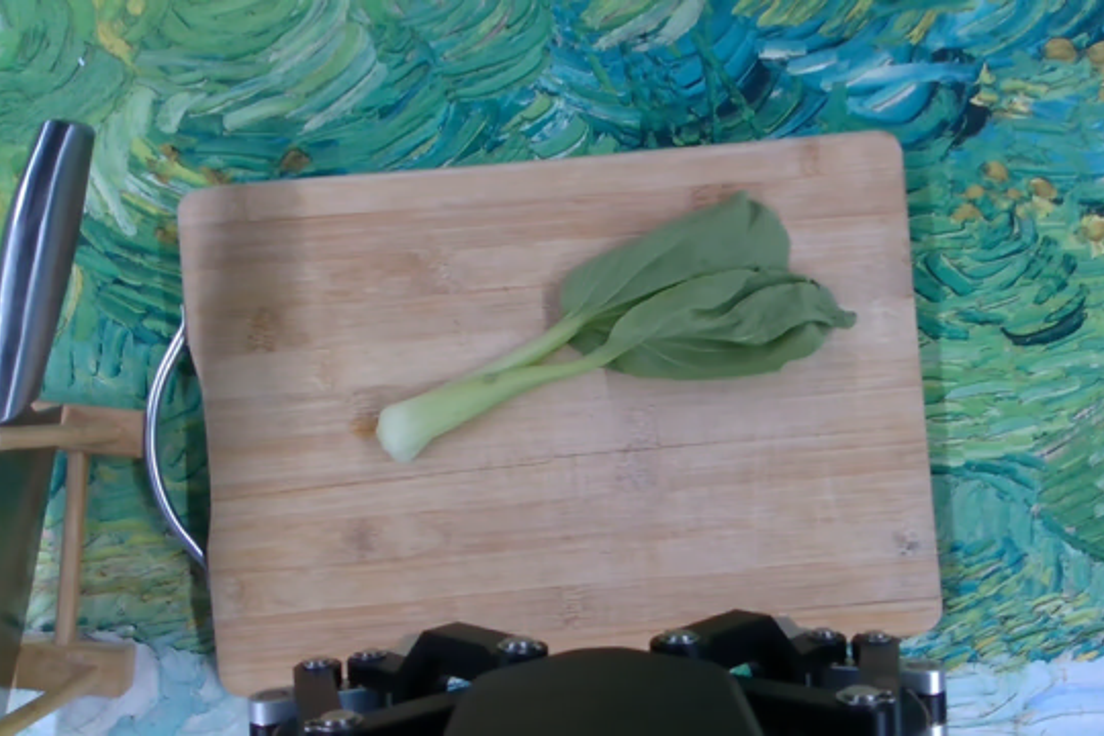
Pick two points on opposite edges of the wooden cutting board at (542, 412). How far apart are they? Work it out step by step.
Actual size ≈ 32.7 cm
Endpoints: (210, 442), (918, 379)
Apparent size = √((918 - 210)² + (442 - 379)²) = 711 px
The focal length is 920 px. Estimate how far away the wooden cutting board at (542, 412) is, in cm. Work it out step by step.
Depth = focal length · actual size / apparent size = 920 · 32.7 / 711 = 42.3 cm
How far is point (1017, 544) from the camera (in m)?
0.45
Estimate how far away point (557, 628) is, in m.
0.43
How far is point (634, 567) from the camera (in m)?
0.43
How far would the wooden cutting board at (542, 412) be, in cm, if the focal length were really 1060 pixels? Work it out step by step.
Depth = focal length · actual size / apparent size = 1060 · 32.7 / 711 = 48.8 cm
